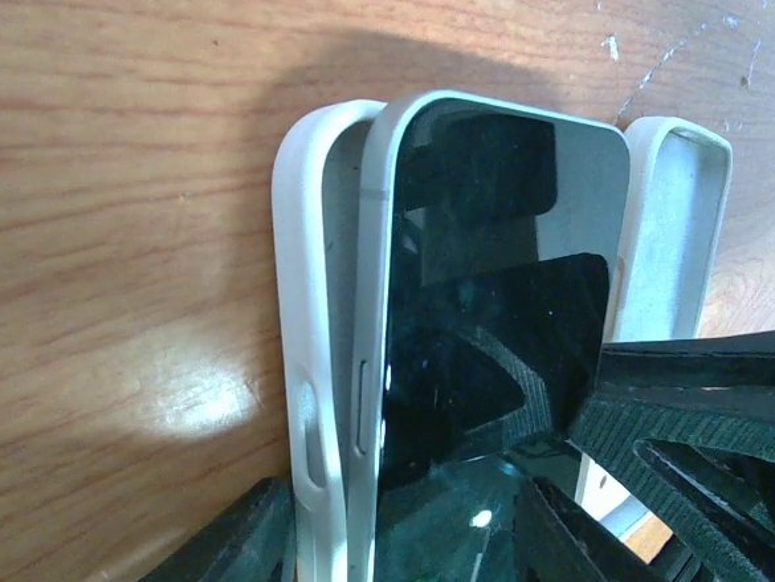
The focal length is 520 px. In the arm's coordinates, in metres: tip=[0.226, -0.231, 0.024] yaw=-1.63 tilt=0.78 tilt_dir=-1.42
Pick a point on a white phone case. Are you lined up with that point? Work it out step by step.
White phone case: at (306, 333)
Going straight down, the gripper lands at: (404, 509)
Offset right in the image ≈ -0.015 m
Offset up in the image ≈ 0.036 m
Image right, in the arm's axes = (cos(yaw), sin(yaw)) = (cos(-1.63), sin(-1.63)) = (-0.059, -0.998)
Image up, in the arm's axes = (-sin(yaw), cos(yaw)) = (0.998, -0.059)
Move = offset right * image right + offset up * image up = -0.015 * (-0.059, -0.998) + 0.036 * (0.998, -0.059) = (0.037, 0.013) m
New position = tip + move = (0.226, -0.231) + (0.037, 0.013) = (0.263, -0.218) m
Distance to move = sqrt(0.037^2 + 0.013^2) = 0.039 m
Lined up (within 0.02 m)? 0.039 >= 0.02, so no
